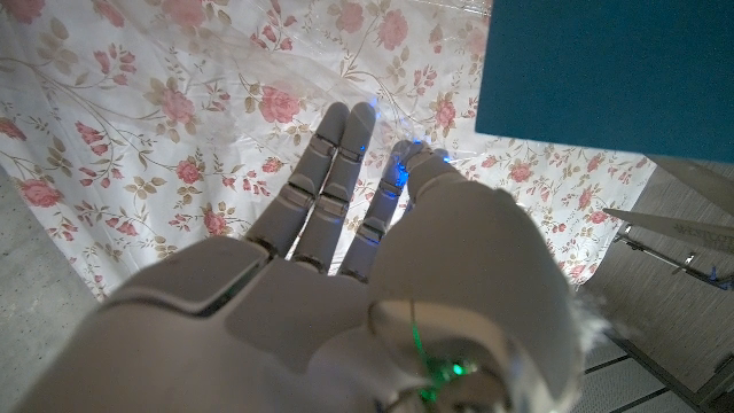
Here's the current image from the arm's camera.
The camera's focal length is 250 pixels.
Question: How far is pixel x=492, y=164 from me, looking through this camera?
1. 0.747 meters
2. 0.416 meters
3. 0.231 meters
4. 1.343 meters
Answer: 1. 0.747 meters

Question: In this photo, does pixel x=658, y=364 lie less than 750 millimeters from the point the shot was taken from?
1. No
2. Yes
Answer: 1. No

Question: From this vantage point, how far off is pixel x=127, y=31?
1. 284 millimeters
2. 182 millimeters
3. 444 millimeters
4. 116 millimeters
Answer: 3. 444 millimeters

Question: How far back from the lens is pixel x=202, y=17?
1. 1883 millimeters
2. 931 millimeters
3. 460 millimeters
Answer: 3. 460 millimeters

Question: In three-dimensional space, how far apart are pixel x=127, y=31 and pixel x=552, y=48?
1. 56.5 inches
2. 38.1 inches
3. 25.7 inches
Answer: 3. 25.7 inches

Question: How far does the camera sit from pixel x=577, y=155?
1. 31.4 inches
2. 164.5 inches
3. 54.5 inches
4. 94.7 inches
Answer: 1. 31.4 inches

